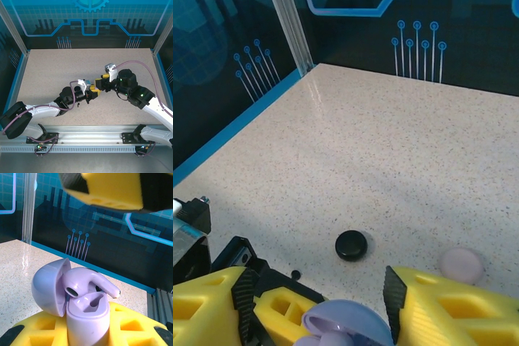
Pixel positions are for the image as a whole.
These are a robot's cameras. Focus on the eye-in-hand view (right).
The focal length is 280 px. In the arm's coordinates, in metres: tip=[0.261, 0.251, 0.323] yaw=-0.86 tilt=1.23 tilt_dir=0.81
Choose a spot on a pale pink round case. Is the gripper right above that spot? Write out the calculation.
Pale pink round case: at (462, 264)
Going straight down, the gripper lands at: (349, 325)
Offset right in the image: about 0.111 m
Offset up in the image: about 0.126 m
Image right, in the arm's axes = (cos(yaw), sin(yaw)) = (cos(-0.86), sin(-0.86)) = (0.652, -0.758)
Image up, in the arm's axes = (-sin(yaw), cos(yaw)) = (0.758, 0.652)
Move = offset right * image right + offset up * image up = 0.111 * (0.652, -0.758) + 0.126 * (0.758, 0.652) = (0.168, -0.002) m
New position = tip + move = (0.261, 0.251) + (0.168, -0.002) = (0.429, 0.249) m
Length of the move = sqrt(0.168^2 + (-0.002)^2) = 0.168 m
Lined up (within 0.02 m)? 0.168 >= 0.02, so no
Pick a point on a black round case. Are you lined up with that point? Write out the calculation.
Black round case: at (351, 245)
Going straight down, the gripper lands at: (349, 325)
Offset right in the image: about -0.028 m
Offset up in the image: about 0.176 m
Image right, in the arm's axes = (cos(yaw), sin(yaw)) = (cos(-0.86), sin(-0.86)) = (0.652, -0.758)
Image up, in the arm's axes = (-sin(yaw), cos(yaw)) = (0.758, 0.652)
Move = offset right * image right + offset up * image up = -0.028 * (0.652, -0.758) + 0.176 * (0.758, 0.652) = (0.115, 0.136) m
New position = tip + move = (0.261, 0.251) + (0.115, 0.136) = (0.376, 0.387) m
Length of the move = sqrt(0.115^2 + 0.136^2) = 0.178 m
Lined up (within 0.02 m)? 0.178 >= 0.02, so no
